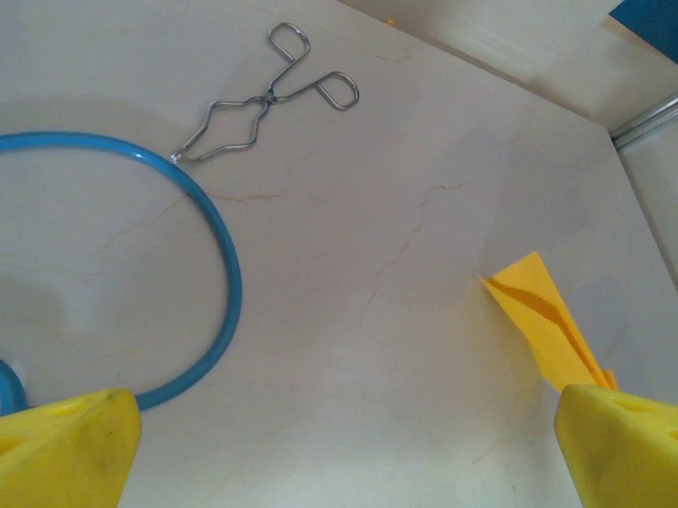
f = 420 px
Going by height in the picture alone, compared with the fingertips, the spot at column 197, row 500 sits lower.
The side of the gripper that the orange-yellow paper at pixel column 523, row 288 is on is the right.
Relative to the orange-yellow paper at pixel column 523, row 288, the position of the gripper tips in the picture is lower.
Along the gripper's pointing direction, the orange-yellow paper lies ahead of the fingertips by 0.237 meters.
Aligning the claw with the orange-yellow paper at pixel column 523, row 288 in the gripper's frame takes 0.153 meters to the right and 0.107 meters down.
